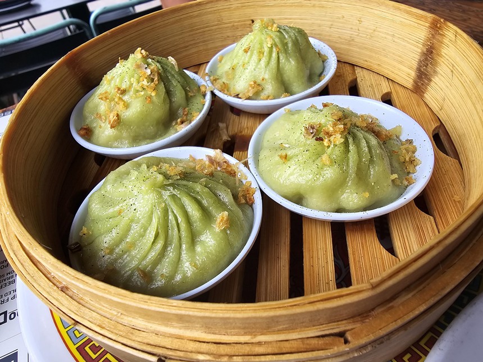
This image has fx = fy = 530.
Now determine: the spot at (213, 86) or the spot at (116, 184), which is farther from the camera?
The spot at (213, 86)
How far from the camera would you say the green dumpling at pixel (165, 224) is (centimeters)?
Approximately 18 cm
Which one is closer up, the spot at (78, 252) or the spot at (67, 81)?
The spot at (78, 252)
